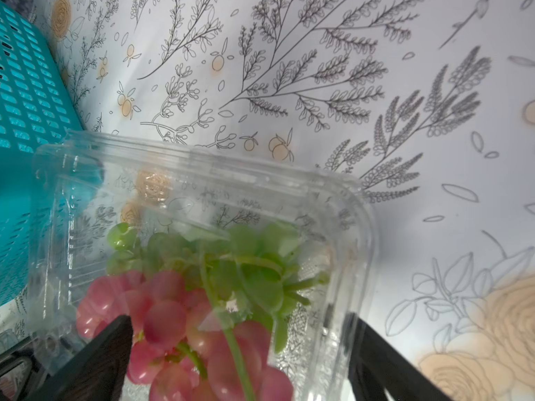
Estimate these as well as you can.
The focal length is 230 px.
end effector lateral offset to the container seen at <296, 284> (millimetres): 30 right
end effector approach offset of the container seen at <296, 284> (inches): 0.9
